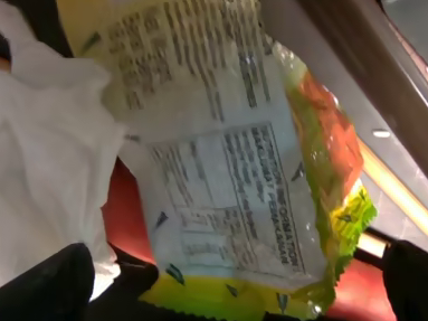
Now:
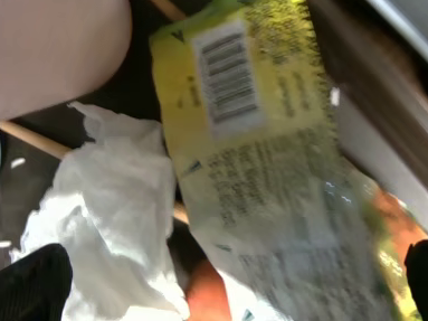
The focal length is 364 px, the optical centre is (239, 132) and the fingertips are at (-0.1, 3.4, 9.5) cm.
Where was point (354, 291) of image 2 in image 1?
[272, 173]
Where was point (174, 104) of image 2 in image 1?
out of view
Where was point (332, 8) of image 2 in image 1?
out of view
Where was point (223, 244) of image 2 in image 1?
[130, 134]
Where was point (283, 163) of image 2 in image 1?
[195, 28]
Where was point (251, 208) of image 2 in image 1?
[160, 86]
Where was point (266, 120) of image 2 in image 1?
out of view
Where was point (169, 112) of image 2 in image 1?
out of view
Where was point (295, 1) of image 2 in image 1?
out of view
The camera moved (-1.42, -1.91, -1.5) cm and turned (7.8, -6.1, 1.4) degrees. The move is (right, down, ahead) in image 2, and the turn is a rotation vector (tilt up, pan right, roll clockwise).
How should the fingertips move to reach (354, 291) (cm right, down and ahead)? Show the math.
Match in image 1: (272, 173)
Lens distortion: small
Without the rotation = (272, 173) rotated by (-7.8, 6.1, -1.4) degrees = (315, 224)
Shift in y = 224 - 291 = -67 px
Pixels from centre = 224 - 132 = 92 px
Depth = (focal length · move down - pixels from centre · move ahead) / shift = (364 · (-1.91) - 92 · (-1.5)) / (-67) = (-695.24 - (-138)) / (-67) = -557.24 / (-67) = 8.3 cm
Right of the camera = (x - centre x) · depth / focal length = (354 - 239) · 8.3 / 364 = 2.6 cm
Down from the camera = (y - centre y) · depth / focal length = (291 - 132) · 8.3 / 364 = 3.6 cm
Offset = (right, down, depth) - fingertips = (2.6, 3.6, 8.3) - (-0.1, 3.4, 9.5) = (2.7, 0.2, -1.2) cm
Would the fingertips close on that exact spot? maybe
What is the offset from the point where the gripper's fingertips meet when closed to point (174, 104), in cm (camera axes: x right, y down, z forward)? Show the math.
Match in image 1: out of view, so can't triangulate
Depth ≈ 10.6 cm
Right of the camera = (x - centre x) · depth / focal length = (174 - 239) · 10.6 / 364 = -1.9 cm
Down from the camera = (y - centre y) · depth / focal length = (104 - 132) · 10.6 / 364 = -0.8 cm
Offset = (right, down, depth) - fingertips = (-1.9, -0.8, 10.6) - (-0.1, 3.4, 9.5) = (-1.8, -4.2, 1.1) cm
Would the fingertips close on that exact spot? no
